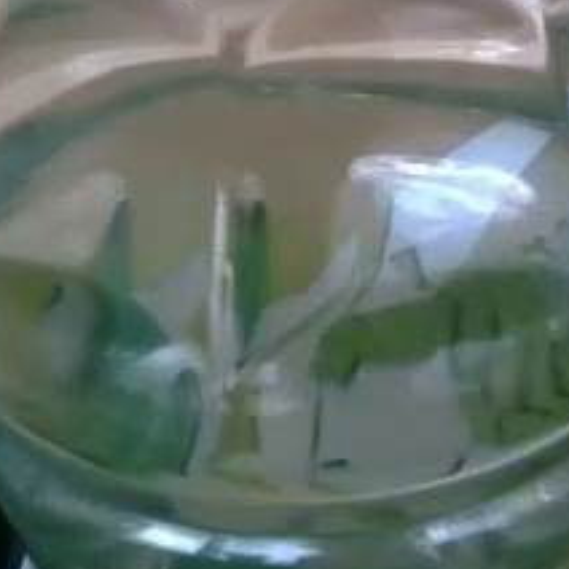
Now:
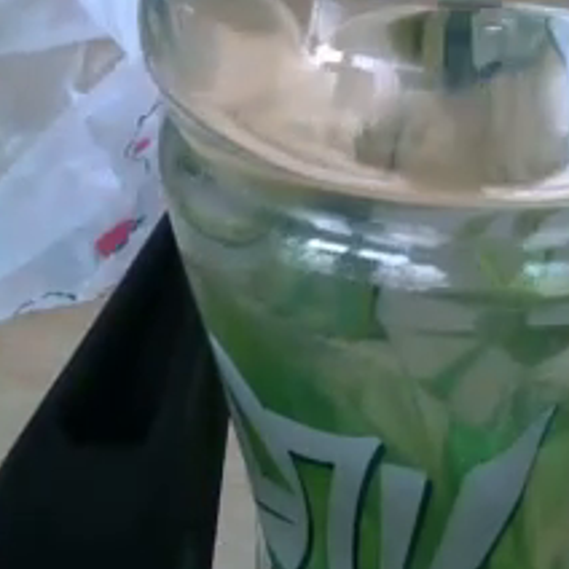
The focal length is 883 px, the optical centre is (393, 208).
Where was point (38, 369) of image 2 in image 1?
out of view
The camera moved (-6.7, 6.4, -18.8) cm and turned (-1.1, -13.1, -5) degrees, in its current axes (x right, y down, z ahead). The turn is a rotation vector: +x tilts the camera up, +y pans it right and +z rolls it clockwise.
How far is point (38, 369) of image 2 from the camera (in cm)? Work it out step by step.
Match in image 1: out of view, so can't triangulate
Depth by eye ≈ 40.0 cm
